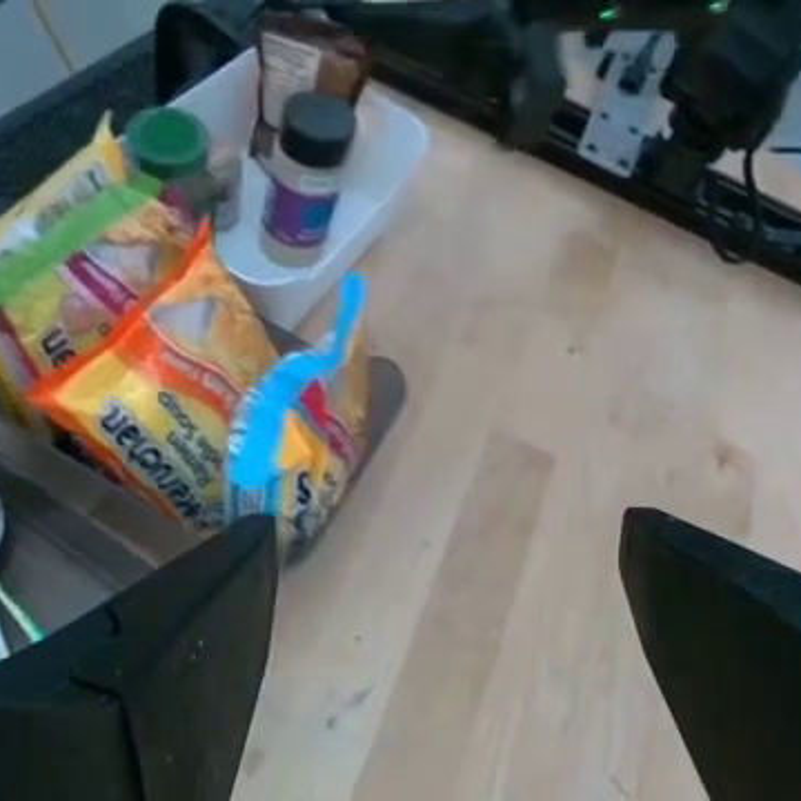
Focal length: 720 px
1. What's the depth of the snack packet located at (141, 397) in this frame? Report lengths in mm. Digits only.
325
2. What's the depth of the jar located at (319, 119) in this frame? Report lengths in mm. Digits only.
425
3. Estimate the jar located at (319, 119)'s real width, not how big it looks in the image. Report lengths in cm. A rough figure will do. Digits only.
5
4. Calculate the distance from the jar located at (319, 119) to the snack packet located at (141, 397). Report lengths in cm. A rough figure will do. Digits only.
21
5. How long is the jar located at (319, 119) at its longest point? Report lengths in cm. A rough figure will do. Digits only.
11
